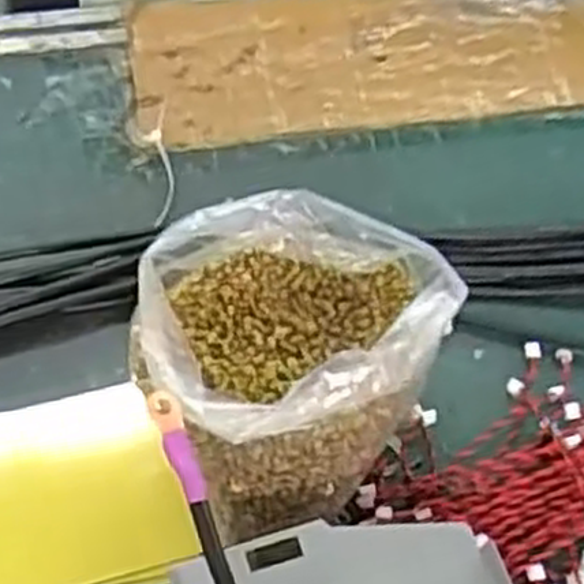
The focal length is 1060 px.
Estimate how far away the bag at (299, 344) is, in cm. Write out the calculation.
Endpoints: (288, 189), (288, 529)
Real size ≈ 19.8 cm
Size in the image = 529 - 189 = 340 px
Distance from the camera = focal length × real size / size in the image = 1060 × 19.8 / 340 = 61.7 cm
